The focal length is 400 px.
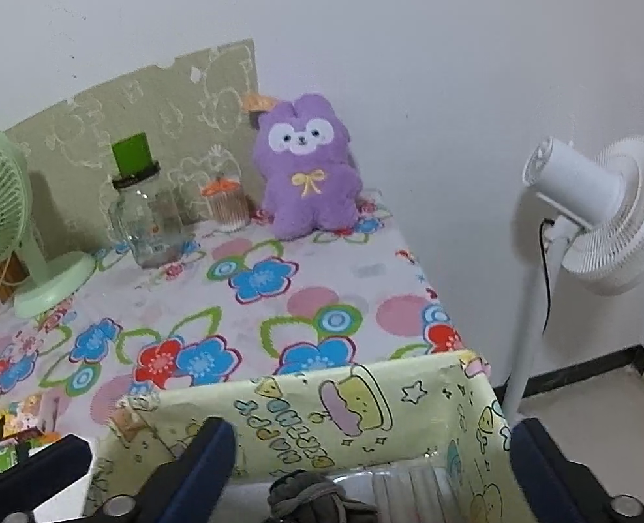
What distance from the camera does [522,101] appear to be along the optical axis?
621 millimetres

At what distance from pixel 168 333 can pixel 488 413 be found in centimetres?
35.0

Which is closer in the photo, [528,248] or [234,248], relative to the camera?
[234,248]

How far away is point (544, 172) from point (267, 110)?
1.386 ft

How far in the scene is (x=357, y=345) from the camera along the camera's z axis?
0.35m

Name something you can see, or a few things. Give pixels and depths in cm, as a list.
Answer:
- yellow cartoon-printed fabric box [349,411]: 19.5 cm

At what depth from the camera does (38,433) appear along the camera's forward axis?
0.29m

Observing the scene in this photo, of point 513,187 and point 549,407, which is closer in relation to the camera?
point 513,187

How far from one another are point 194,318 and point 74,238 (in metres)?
0.43

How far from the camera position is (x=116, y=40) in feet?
1.69

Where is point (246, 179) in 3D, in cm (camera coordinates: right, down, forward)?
(-12.8, -13.8, 65.9)

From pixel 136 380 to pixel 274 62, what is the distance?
48.6cm

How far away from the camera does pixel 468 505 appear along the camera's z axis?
165mm

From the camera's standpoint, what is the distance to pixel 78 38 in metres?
0.50

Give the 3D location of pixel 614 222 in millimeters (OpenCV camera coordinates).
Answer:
(443, -77, 497)

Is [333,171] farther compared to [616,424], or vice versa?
[616,424]

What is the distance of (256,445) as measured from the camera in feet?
0.67

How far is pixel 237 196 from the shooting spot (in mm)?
588
